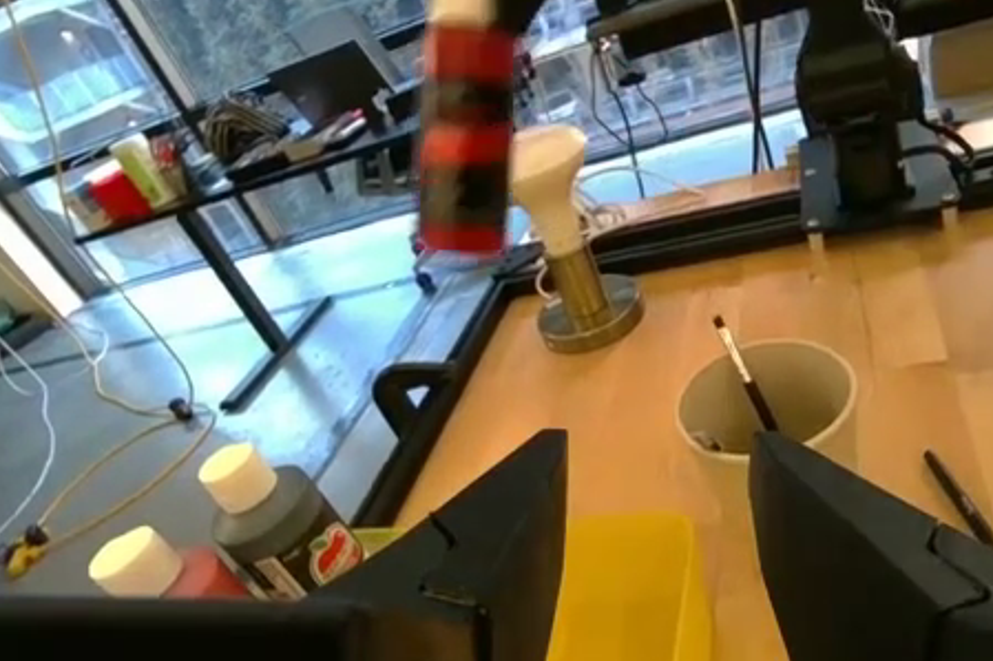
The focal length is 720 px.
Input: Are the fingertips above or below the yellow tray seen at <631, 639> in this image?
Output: The fingertips appear above the yellow tray seen at <631, 639> in the image.
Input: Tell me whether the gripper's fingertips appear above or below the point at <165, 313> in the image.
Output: The gripper's fingertips appear below the point at <165, 313> in the image.
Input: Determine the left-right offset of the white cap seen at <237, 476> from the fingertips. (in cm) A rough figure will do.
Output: Roughly 17 centimetres left.
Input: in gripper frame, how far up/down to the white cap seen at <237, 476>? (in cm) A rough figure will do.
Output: The up/down offset of the white cap seen at <237, 476> from the tool axis, in gripper coordinates, is 11 centimetres down.
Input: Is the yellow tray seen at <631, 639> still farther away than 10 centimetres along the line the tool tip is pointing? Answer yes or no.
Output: yes
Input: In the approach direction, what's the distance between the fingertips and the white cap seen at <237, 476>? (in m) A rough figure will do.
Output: Roughly 0.18 metres ahead of the tips.
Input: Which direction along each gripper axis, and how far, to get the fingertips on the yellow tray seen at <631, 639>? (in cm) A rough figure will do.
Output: Shift 1 centimetre right, 22 centimetres down and 20 centimetres forward.
